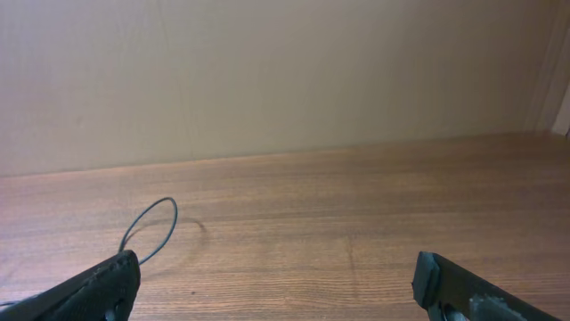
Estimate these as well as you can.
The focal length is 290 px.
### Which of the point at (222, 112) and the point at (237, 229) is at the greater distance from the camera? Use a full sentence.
Between the point at (222, 112) and the point at (237, 229), the greater distance from the camera belongs to the point at (222, 112).

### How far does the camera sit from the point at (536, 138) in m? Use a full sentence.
Along the camera's viewing axis, the point at (536, 138) is 0.571 m out.

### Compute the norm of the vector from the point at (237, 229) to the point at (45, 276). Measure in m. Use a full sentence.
The estimated distance from the point at (45, 276) to the point at (237, 229) is 0.247 m.

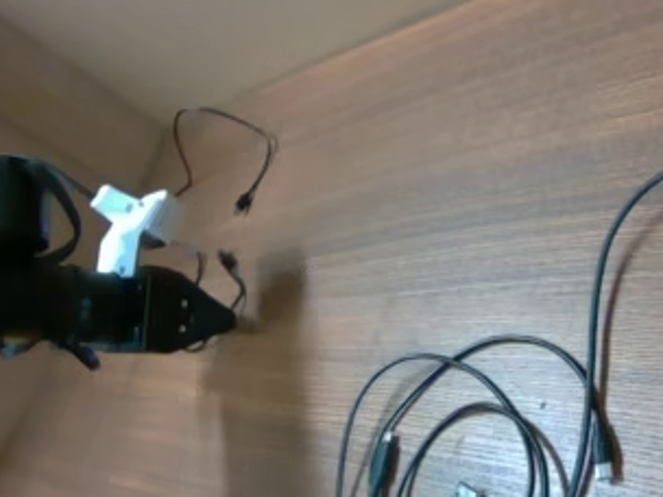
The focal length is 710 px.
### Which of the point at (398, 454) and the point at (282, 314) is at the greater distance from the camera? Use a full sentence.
Between the point at (398, 454) and the point at (282, 314), the greater distance from the camera belongs to the point at (282, 314).

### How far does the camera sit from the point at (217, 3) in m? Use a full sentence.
Along the camera's viewing axis, the point at (217, 3) is 0.764 m out.

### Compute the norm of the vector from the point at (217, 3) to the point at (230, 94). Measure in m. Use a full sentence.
The estimated distance from the point at (230, 94) to the point at (217, 3) is 0.167 m.

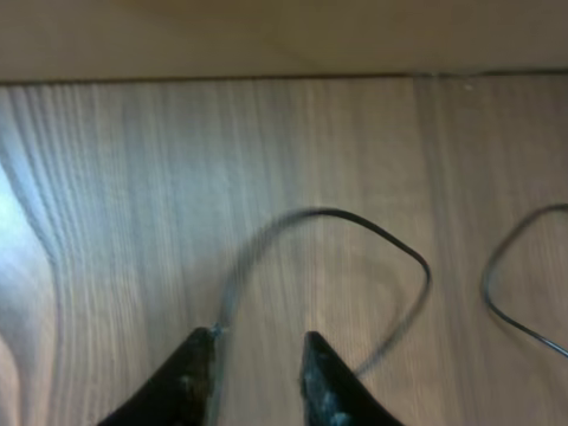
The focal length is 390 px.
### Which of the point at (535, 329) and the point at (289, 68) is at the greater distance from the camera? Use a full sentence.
Between the point at (535, 329) and the point at (289, 68), the greater distance from the camera belongs to the point at (535, 329).

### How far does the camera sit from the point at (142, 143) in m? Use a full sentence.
Along the camera's viewing axis, the point at (142, 143) is 0.271 m out.

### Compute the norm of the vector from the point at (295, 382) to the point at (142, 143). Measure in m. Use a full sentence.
The estimated distance from the point at (142, 143) to the point at (295, 382) is 0.205 m.

